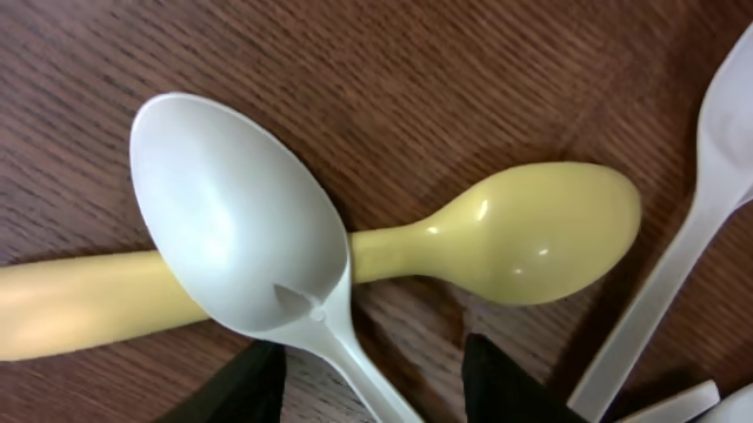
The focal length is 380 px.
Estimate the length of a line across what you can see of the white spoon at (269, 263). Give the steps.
Physical span ≈ 8.2 cm
Edges: (158, 96), (354, 390)
Apparent span = √((354 - 158)² + (390 - 96)²) = 353 px
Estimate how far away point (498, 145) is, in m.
0.09
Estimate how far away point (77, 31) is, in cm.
7.6
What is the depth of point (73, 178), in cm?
8.3
